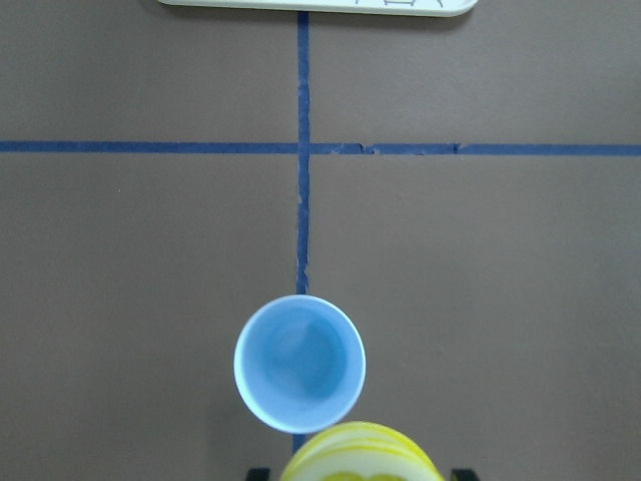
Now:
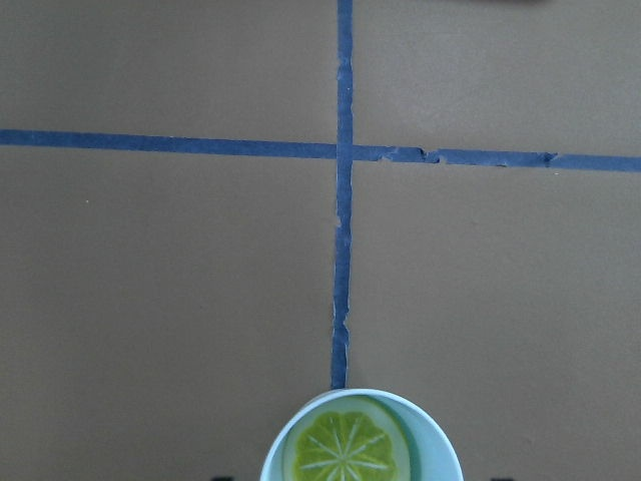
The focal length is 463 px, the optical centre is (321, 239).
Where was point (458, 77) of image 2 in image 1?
[388, 90]
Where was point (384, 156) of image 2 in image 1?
[333, 150]
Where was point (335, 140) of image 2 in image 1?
[296, 140]
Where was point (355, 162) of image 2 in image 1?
[311, 156]
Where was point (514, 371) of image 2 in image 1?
[429, 302]
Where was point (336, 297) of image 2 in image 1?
[298, 253]
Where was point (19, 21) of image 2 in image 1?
[66, 62]
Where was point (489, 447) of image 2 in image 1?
[410, 356]
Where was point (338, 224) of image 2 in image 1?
[299, 201]
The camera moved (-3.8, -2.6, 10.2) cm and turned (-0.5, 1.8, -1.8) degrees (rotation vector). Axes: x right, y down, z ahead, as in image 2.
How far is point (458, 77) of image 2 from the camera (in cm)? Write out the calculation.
Same point in image 1: (388, 90)
Lens distortion: small
Corrected for the turn = (388, 90) rotated by (0.5, -1.8, 1.8) degrees = (378, 88)
Parallax in x = 378 − 458 = -80 px
Pixels from centre = 378 − 321 = 57 px
Depth = (focal length × move right − pixels from centre × move ahead) ÷ parallax = (463 × (-3.8) − 57 × 10.2) ÷ (-80) = (-1759.4 − 581.4) ÷ (-80) = -2340.8 ÷ (-80) = 29.3 cm
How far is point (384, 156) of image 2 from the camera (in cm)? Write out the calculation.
Same point in image 1: (333, 150)
Lens distortion: small
Corrected for the turn = (333, 150) rotated by (0.5, -1.8, 1.8) degrees = (321, 146)
Parallax in x = 321 − 384 = -63 px
Pixels from centre = 321 − 321 = 0 px
Depth = (focal length × move right − pixels from centre × move ahead) ÷ parallax = (463 × (-3.8) − 0 × 10.2) ÷ (-63) = (-1759.4 − 0) ÷ (-63) = -1759.4 ÷ (-63) = 27.9 cm
